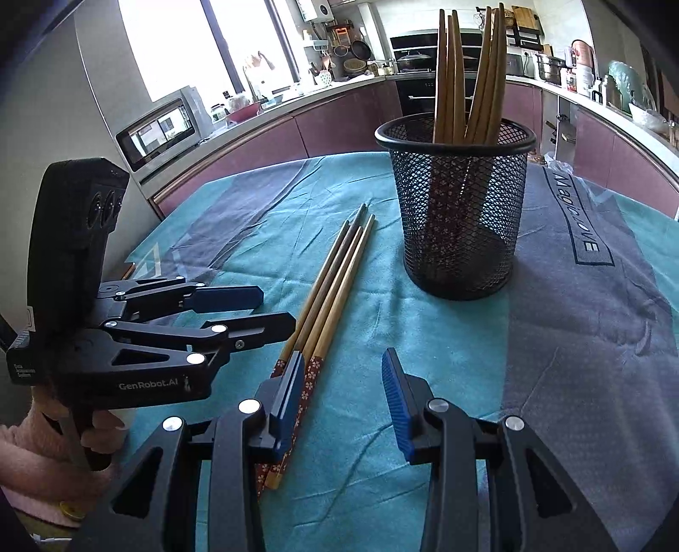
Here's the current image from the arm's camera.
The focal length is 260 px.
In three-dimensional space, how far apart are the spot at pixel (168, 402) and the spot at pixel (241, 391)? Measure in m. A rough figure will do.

0.07 metres

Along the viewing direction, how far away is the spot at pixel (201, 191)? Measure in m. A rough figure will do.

0.47 metres

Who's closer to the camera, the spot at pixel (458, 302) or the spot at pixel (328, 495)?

the spot at pixel (328, 495)

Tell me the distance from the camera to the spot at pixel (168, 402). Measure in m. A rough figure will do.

0.08 metres

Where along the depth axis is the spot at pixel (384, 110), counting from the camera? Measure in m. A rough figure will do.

1.85 metres

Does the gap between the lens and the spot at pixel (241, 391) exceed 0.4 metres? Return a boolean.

false

